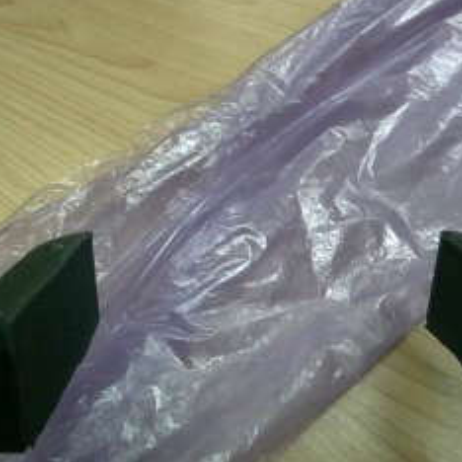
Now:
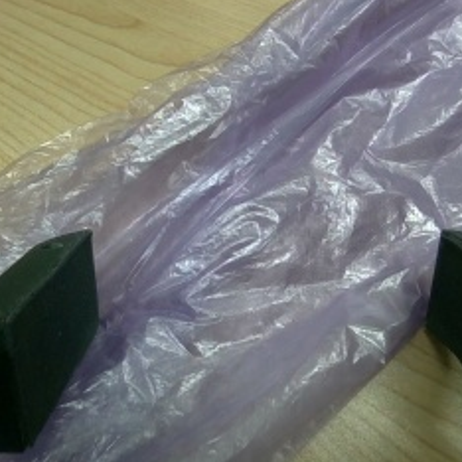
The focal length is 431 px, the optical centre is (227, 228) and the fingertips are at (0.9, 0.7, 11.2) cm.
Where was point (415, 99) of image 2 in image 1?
[395, 130]
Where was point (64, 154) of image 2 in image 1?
[75, 189]
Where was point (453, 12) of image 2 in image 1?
[431, 48]
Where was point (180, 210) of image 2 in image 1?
[177, 232]
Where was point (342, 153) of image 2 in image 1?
[326, 181]
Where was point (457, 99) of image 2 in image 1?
[433, 130]
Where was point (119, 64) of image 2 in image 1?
[131, 101]
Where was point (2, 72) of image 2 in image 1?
[27, 111]
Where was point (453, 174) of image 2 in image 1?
[428, 200]
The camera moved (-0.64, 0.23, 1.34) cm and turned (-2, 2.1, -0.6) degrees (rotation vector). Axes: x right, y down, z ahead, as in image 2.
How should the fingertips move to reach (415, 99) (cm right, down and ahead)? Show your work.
Match in image 1: (395, 130)
Lens distortion: small
Without the rotation = (395, 130) rotated by (2, -2.1, 0.6) degrees = (379, 117)
Parallax in x = 379 - 415 = -36 px
Pixels from centre = 379 - 227 = 152 px
Depth = (focal length × move right - pixels from centre × move ahead) / parallax = (431 × (-0.64) - 152 × 1.34) / (-36) = (-275.84 - 203.68) / (-36) = -479.52 / (-36) = 13.3 cm
Right of the camera = (x - centre x) × depth / focal length = (415 - 227) × 13.3 / 431 = 5.8 cm
Down from the camera = (y - centre y) × depth / focal length = (99 - 228) × 13.3 / 431 = -4.0 cm
Offset = (right, down, depth) - fingertips = (5.8, -4.0, 13.3) - (0.9, 0.7, 11.2) = (4.9, -4.7, 2.1) cm
Is that point where the fingertips would close? no
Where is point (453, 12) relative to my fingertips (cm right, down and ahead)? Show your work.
Match in image 1: (431, 48)
Lens distortion: small
Without the rotation = (431, 48) rotated by (2, -2.1, 0.6) degrees = (417, 35)
Parallax in x = 417 - 453 = -36 px
Pixels from centre = 417 - 227 = 190 px
Depth = (focal length × move right - pixels from centre × move ahead) / parallax = (431 × (-0.64) - 190 × 1.34) / (-36) = (-275.84 - 254.6) / (-36) = -530.44 / (-36) = 14.7 cm
Right of the camera = (x - centre x) × depth / focal length = (453 - 227) × 14.7 / 431 = 7.7 cm
Down from the camera = (y - centre y) × depth / focal length = (12 - 228) × 14.7 / 431 = -7.4 cm
Offset = (right, down, depth) - fingertips = (7.7, -7.4, 14.7) - (0.9, 0.7, 11.2) = (6.8, -8.1, 3.5) cm
Is that point where the fingertips would close? no
